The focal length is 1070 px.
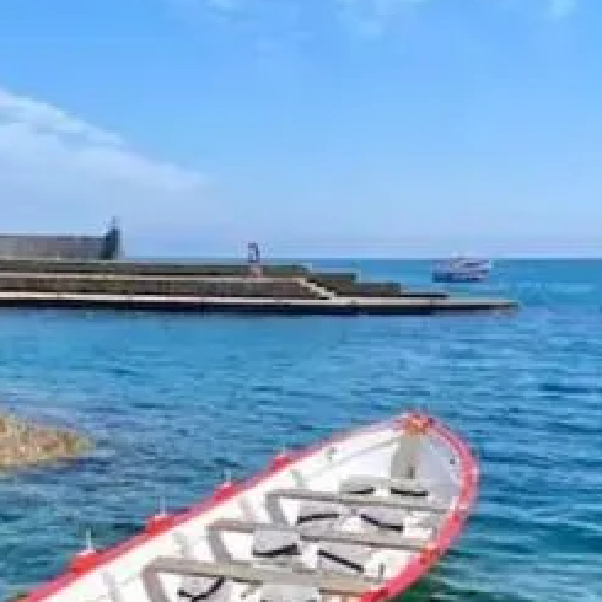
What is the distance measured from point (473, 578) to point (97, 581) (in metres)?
5.36

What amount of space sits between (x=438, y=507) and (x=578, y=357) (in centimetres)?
3011

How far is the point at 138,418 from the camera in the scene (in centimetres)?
2327

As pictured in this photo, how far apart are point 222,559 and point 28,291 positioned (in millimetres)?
48181

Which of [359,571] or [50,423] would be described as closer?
[359,571]

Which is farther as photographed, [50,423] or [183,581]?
[50,423]

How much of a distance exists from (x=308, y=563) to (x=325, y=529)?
503 mm

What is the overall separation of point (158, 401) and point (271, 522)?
15000 mm

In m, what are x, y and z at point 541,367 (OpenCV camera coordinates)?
(8.18, 2.32, 36.71)

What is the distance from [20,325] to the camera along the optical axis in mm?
45328

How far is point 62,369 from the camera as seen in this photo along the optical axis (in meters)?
31.8

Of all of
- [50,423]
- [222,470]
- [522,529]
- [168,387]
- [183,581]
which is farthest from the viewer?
[168,387]

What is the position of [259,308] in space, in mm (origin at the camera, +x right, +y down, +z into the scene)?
(-2071, 461, 53222)

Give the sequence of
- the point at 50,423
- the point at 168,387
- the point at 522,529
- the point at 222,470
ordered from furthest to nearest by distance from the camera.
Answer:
the point at 168,387 > the point at 50,423 > the point at 222,470 > the point at 522,529

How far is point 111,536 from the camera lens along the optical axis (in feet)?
44.8

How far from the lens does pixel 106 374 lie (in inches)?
1220

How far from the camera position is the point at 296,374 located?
107 ft

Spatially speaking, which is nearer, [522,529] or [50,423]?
[522,529]

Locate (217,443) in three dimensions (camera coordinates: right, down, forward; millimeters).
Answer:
(-1642, 2809, 20849)

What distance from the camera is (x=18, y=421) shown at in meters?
20.4

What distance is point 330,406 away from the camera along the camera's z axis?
87.0ft

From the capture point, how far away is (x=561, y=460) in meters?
19.9

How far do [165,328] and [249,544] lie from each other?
36057 mm
